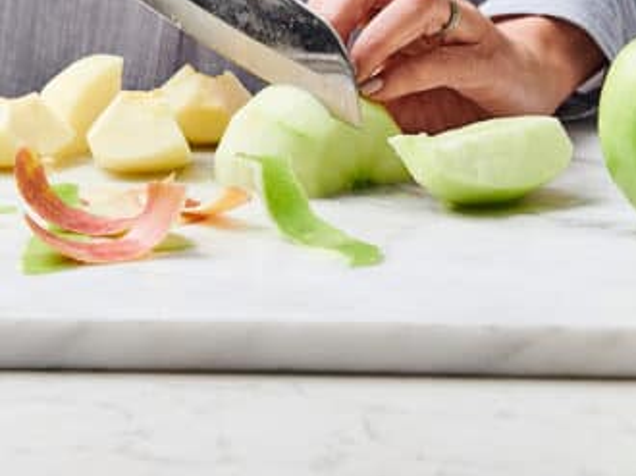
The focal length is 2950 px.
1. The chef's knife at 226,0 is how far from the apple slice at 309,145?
7.0 cm
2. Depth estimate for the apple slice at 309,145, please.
124.8 cm
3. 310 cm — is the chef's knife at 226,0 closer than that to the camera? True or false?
true
